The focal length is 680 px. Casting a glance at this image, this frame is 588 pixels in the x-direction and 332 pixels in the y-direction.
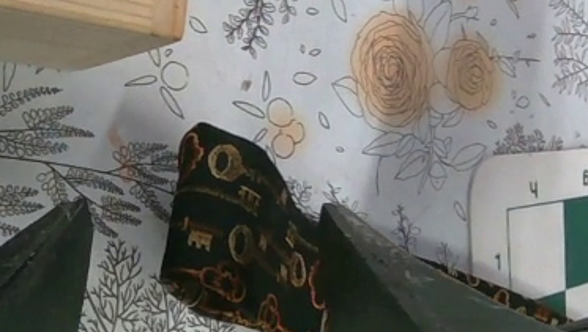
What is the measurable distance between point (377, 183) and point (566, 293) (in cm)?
11.8

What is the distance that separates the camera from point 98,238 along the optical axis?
0.17 metres

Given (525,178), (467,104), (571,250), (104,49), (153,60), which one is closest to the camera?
(104,49)

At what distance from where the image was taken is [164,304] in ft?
0.59

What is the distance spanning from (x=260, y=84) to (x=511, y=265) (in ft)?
0.44

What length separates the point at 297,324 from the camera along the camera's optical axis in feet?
0.62

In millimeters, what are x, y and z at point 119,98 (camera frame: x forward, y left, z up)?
(169, 45, 17)

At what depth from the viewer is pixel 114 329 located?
17.0cm

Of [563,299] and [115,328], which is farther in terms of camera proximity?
[563,299]

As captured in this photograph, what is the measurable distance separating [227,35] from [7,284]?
0.11 metres

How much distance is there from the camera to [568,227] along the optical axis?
0.977 feet

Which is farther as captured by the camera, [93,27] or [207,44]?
[207,44]

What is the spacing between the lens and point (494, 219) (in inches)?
10.50

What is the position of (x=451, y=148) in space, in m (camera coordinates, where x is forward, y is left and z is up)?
(0.253, -0.056, 0.007)

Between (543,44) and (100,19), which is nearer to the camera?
(100,19)

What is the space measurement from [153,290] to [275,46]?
7.9cm

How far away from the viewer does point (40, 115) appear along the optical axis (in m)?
0.16

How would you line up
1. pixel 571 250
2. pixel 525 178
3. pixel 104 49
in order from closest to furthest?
pixel 104 49 → pixel 525 178 → pixel 571 250

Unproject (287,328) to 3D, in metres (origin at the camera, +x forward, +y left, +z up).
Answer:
(0.189, 0.003, -0.044)

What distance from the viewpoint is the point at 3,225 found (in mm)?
152

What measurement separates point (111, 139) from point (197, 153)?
0.90 inches

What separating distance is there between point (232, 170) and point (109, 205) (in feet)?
0.11

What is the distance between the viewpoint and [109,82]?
168 millimetres
